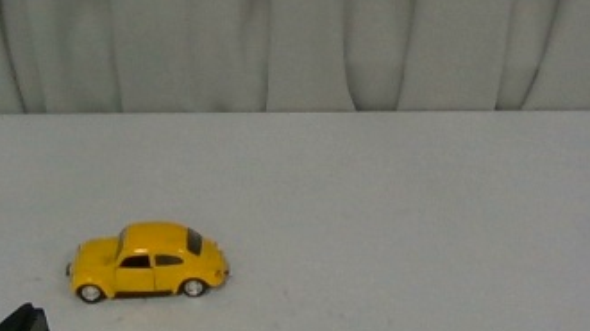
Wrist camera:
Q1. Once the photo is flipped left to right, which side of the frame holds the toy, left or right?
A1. Right

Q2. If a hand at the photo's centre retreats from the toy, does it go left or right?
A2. Right

